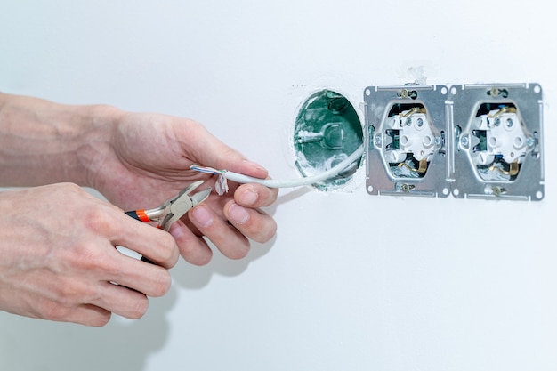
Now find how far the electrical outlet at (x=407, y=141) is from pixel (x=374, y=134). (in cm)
2.5
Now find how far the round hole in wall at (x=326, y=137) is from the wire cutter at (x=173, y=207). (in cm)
12.7
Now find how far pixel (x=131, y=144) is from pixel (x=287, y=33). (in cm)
15.2
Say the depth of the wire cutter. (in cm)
76.7
